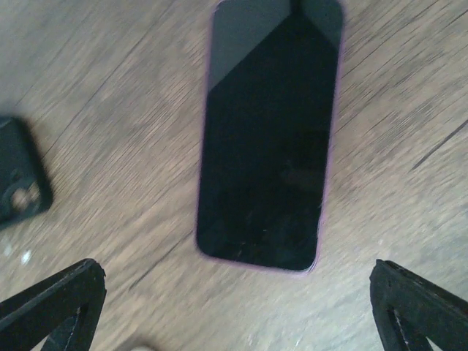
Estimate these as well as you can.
> Distance from the end of the fingers to the black phone case at (22, 170), please. Roughly is fine.
19 centimeters.
